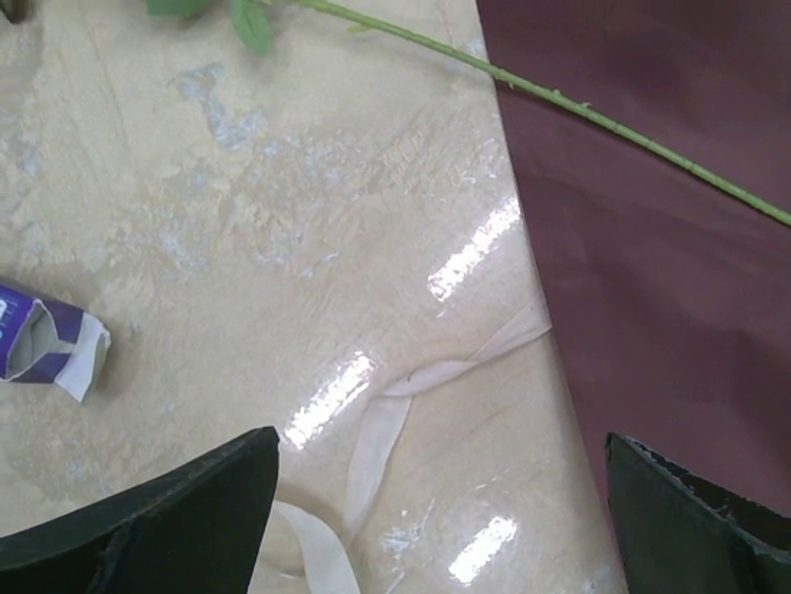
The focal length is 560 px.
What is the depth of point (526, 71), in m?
0.340
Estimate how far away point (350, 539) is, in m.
0.336
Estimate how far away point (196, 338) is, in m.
0.336
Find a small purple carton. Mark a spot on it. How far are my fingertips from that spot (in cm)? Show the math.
Where the fingertips would meet: pixel (439, 443), depth ≈ 14.8 cm
Small purple carton: pixel (52, 342), depth ≈ 30.5 cm
Forward = object depth - fingertip depth = 30.5 - 14.8 = 15.7 cm
Right of the fingertips ≈ -22.2 cm
Down from the fingertips ≈ -2.9 cm
Distance = √(forward² + right² + down²) = √(15.7² + (-22.2)² + (-2.9)²) = 27.3 cm
